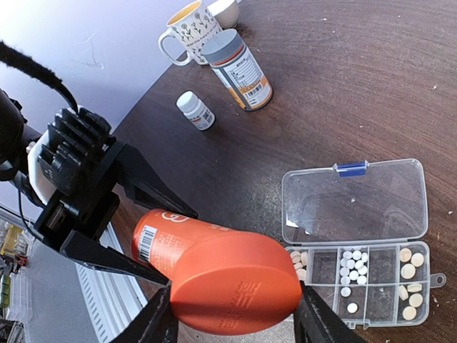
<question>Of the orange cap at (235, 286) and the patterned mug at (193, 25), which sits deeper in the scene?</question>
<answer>The patterned mug sits farther back.</answer>
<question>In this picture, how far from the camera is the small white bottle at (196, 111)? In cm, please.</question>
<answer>About 33.8 centimeters from the camera.</answer>
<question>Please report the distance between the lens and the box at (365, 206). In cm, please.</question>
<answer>The box at (365, 206) sits about 19.4 centimeters away.</answer>
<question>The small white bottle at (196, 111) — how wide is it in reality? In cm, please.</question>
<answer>Somewhere near 3.1 centimeters.</answer>
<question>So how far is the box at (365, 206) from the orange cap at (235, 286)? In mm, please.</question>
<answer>Looks like 169 millimeters.</answer>
